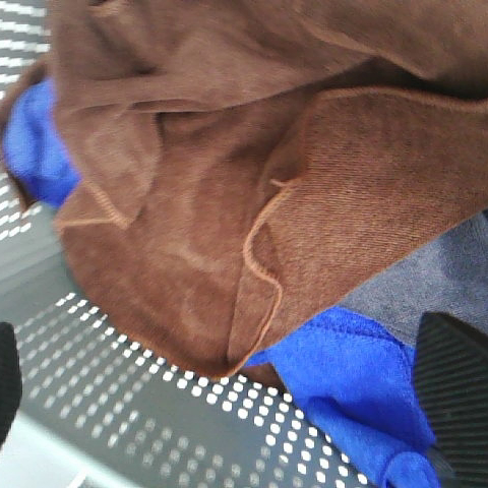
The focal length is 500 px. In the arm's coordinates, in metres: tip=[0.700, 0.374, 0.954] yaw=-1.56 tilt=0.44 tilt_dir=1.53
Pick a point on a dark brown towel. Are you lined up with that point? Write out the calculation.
Dark brown towel: pixel (226, 183)
Where the gripper would land: (340, 192)
Offset right in the image: about -0.061 m
Offset up in the image: about -0.002 m
Image right, in the arm's axes = (cos(yaw), sin(yaw)) = (cos(-1.56), sin(-1.56)) = (0.011, -1.000)
Image up, in the arm's axes = (-sin(yaw), cos(yaw)) = (1.000, 0.011)
Move = offset right * image right + offset up * image up = -0.061 * (0.011, -1.000) + (-0.002) * (1.000, 0.011) = (-0.003, 0.061) m
Target = tip + move = (0.700, 0.374) + (-0.003, 0.061) = (0.697, 0.435) m
Distance to move = sqrt((-0.003)^2 + 0.061^2) = 0.061 m
Lined up (within 0.02 m)? 0.061 >= 0.02, so no
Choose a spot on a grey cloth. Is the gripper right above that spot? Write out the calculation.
Grey cloth: pixel (460, 275)
Where the gripper would land: (340, 192)
Offset right in the image: about 0.062 m
Offset up in the image: about -0.037 m
Image right, in the arm's axes = (cos(yaw), sin(yaw)) = (cos(-1.56), sin(-1.56)) = (0.011, -1.000)
Image up, in the arm's axes = (-sin(yaw), cos(yaw)) = (1.000, 0.011)
Move = offset right * image right + offset up * image up = 0.062 * (0.011, -1.000) + (-0.037) * (1.000, 0.011) = (-0.036, -0.062) m
Target = tip + move = (0.700, 0.374) + (-0.036, -0.062) = (0.664, 0.312) m
Distance to move = sqrt((-0.036)^2 + (-0.062)^2) = 0.072 m
Lined up (within 0.02 m)? 0.072 >= 0.02, so no
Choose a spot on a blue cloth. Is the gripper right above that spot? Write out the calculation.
Blue cloth: pixel (348, 376)
Where the gripper would land: (340, 192)
Offset right in the image: about 0.016 m
Offset up in the image: about -0.104 m
Image right, in the arm's axes = (cos(yaw), sin(yaw)) = (cos(-1.56), sin(-1.56)) = (0.011, -1.000)
Image up, in the arm's axes = (-sin(yaw), cos(yaw)) = (1.000, 0.011)
Move = offset right * image right + offset up * image up = 0.016 * (0.011, -1.000) + (-0.104) * (1.000, 0.011) = (-0.104, -0.017) m
Target = tip + move = (0.700, 0.374) + (-0.104, -0.017) = (0.596, 0.357) m
Distance to move = sqrt((-0.104)^2 + (-0.017)^2) = 0.105 m
Lined up (within 0.02 m)? 0.105 >= 0.02, so no
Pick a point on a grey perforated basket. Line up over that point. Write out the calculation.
Grey perforated basket: pixel (144, 407)
Where the gripper would land: (340, 192)
Offset right in the image: about -0.085 m
Offset up in the image: about -0.123 m
Image right, in the arm's axes = (cos(yaw), sin(yaw)) = (cos(-1.56), sin(-1.56)) = (0.011, -1.000)
Image up, in the arm's axes = (-sin(yaw), cos(yaw)) = (1.000, 0.011)
Move = offset right * image right + offset up * image up = -0.085 * (0.011, -1.000) + (-0.123) * (1.000, 0.011) = (-0.124, 0.084) m
Target = tip + move = (0.700, 0.374) + (-0.124, 0.084) = (0.576, 0.458) m
Distance to move = sqrt((-0.124)^2 + 0.084^2) = 0.150 m
Lined up before the move (within 0.02 m)? 0.150 >= 0.02, so no
